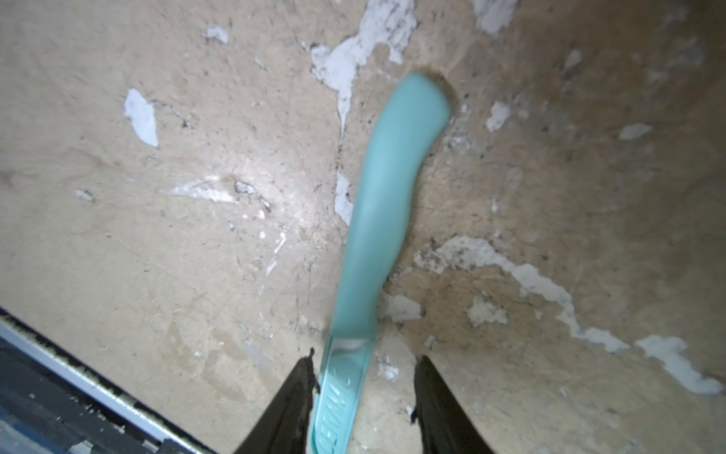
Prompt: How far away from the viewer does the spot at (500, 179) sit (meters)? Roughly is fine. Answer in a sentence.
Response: The camera sees the spot at (500, 179) at a depth of 0.08 meters.

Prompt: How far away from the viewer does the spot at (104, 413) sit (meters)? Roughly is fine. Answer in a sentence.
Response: The camera sees the spot at (104, 413) at a depth of 0.14 meters.

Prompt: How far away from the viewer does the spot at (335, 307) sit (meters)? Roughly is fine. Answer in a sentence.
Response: The camera sees the spot at (335, 307) at a depth of 0.10 meters.

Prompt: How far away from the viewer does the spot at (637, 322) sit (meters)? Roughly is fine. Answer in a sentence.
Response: The camera sees the spot at (637, 322) at a depth of 0.09 meters.

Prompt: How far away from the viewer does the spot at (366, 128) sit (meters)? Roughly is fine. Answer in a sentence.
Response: The camera sees the spot at (366, 128) at a depth of 0.08 meters.

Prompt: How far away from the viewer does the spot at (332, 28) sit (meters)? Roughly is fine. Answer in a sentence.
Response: The camera sees the spot at (332, 28) at a depth of 0.08 meters.

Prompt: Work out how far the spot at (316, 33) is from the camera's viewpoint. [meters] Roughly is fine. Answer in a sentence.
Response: The estimated depth of the spot at (316, 33) from the camera is 0.08 meters.

